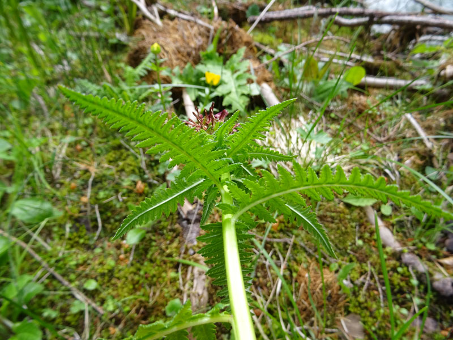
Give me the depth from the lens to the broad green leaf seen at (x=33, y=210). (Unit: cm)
Along the camera's viewing axis, the broad green leaf seen at (x=33, y=210) is 26.5 centimetres out.
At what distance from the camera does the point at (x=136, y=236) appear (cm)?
In this image, the depth of the point at (x=136, y=236) is roughly 25.4 centimetres.
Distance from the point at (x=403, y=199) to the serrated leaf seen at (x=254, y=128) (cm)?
As the crow flies, the serrated leaf seen at (x=254, y=128) to the point at (x=403, y=199) is 7.7 centimetres.
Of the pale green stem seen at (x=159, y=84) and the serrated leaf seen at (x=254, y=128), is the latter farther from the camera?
no
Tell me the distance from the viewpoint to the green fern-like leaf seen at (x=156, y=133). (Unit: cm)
The green fern-like leaf seen at (x=156, y=133) is at a depth of 13.6 centimetres.
